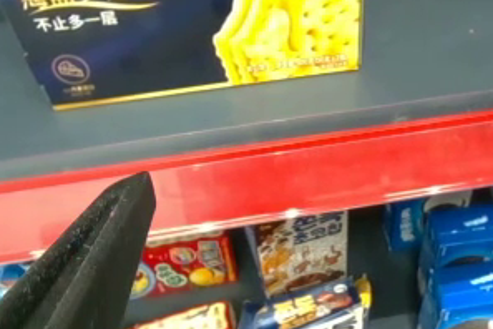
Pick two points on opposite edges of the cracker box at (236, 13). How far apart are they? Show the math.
Real span: about 16.1 cm
Edges: (5, 13), (361, 13)
Apparent span = 361 - 5 = 356 px
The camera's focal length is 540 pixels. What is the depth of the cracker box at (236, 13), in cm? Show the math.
Depth = focal length * real span / apparent span = 540 * 16.1 / 356 = 24.4 cm
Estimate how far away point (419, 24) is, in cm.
31.6
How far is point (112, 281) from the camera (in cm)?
10.1
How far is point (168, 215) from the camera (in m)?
0.271
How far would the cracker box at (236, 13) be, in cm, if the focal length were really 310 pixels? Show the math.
Depth = focal length * real span / apparent span = 310 * 16.1 / 356 = 14.0 cm
